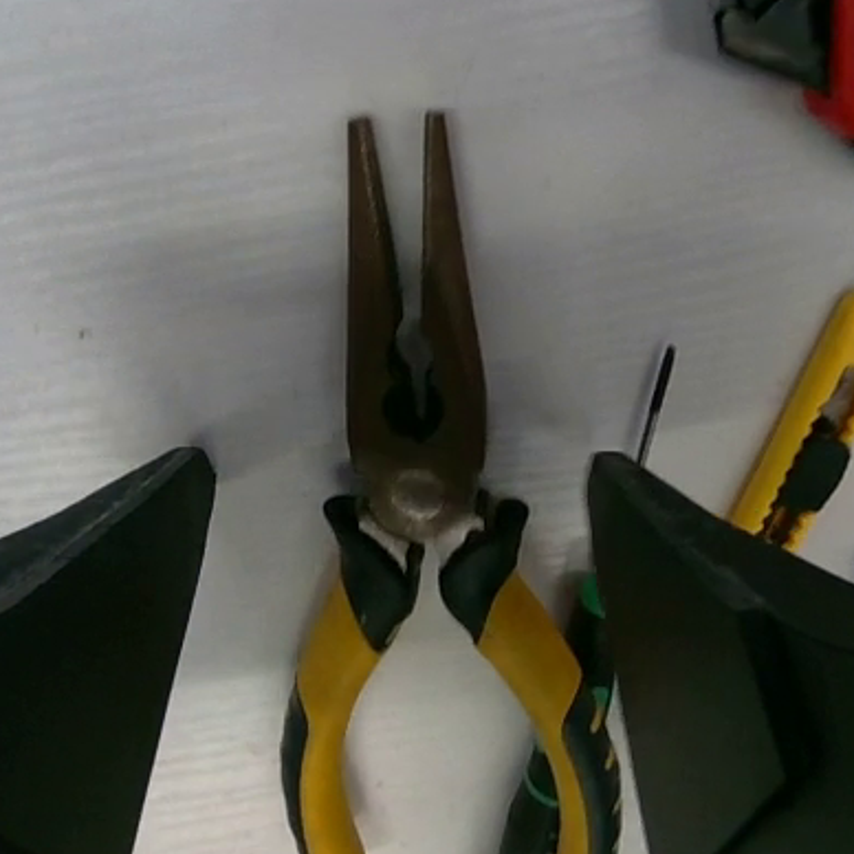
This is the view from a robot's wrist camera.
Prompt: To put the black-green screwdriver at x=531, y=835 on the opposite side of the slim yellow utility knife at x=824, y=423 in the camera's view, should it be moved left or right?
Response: right

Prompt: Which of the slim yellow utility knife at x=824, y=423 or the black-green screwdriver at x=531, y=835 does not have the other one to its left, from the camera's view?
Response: the black-green screwdriver

